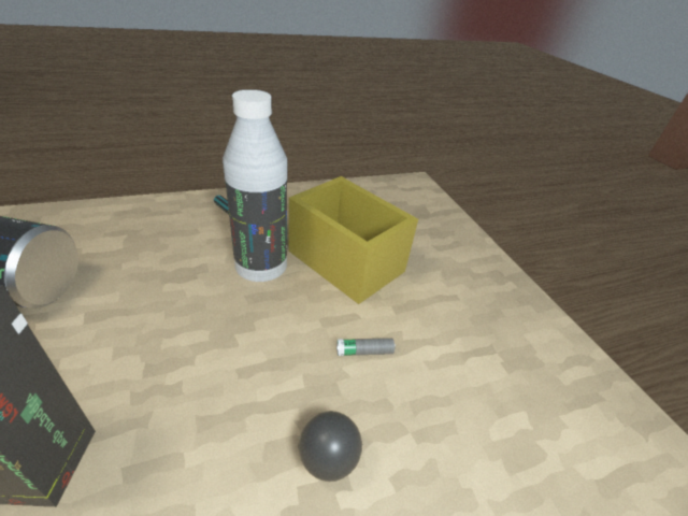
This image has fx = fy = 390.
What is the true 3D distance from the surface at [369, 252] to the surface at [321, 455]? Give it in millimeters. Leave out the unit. 173
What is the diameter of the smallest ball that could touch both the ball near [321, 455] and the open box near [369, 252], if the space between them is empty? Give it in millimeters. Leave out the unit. 133
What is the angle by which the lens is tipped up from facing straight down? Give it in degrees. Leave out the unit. 51
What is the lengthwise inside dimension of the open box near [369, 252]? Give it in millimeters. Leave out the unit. 95
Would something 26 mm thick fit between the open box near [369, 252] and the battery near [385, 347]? yes
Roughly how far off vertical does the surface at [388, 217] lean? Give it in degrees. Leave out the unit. 0
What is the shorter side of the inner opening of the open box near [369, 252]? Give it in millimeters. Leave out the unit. 62
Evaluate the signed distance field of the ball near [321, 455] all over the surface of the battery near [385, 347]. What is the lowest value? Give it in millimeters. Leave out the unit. 64
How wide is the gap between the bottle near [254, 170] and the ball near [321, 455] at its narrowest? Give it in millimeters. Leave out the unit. 169
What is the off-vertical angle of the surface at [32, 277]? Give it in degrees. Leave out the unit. 0
